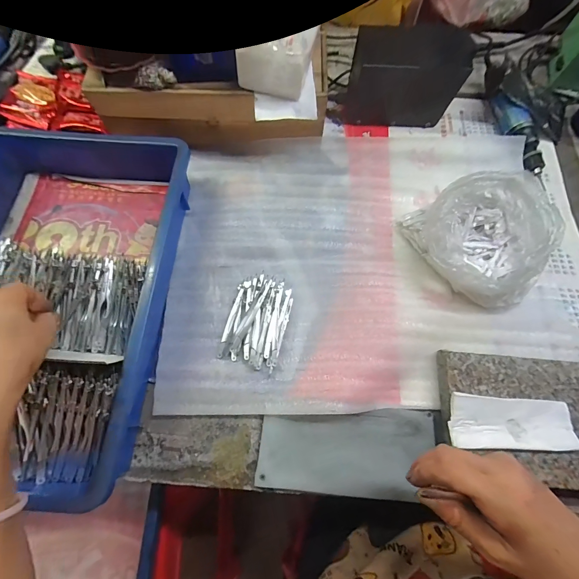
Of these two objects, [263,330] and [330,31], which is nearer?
[263,330]

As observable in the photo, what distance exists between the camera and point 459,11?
0.617 metres

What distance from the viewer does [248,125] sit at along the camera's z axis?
1.531 ft

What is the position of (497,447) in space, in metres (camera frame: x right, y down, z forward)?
(0.221, 0.168, 0.324)

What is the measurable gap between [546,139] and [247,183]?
1.713ft

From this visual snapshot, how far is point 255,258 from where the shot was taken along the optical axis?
1.429ft

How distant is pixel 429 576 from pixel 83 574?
0.479 meters

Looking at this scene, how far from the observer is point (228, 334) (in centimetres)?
39.1

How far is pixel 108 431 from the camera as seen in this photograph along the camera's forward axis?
28.8 cm

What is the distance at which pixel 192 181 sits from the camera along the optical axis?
48.4cm

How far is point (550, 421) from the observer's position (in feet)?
1.091

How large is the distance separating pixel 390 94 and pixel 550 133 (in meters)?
0.289

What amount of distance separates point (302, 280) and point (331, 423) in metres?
0.184

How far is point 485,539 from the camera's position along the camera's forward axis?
21.8 centimetres

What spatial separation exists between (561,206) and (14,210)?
2.777 ft

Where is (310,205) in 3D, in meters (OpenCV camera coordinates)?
(0.032, -0.126, 0.456)

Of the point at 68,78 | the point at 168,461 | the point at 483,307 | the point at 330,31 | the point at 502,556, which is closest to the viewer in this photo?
the point at 502,556

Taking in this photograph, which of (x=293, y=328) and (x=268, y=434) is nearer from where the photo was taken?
(x=268, y=434)

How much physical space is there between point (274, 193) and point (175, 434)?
1.155ft

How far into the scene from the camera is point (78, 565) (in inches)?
17.67

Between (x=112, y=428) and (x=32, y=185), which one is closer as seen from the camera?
(x=112, y=428)

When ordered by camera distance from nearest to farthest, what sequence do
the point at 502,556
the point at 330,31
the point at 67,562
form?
the point at 502,556 < the point at 67,562 < the point at 330,31

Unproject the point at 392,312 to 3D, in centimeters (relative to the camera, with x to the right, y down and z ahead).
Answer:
(13.1, 2.9, 38.9)
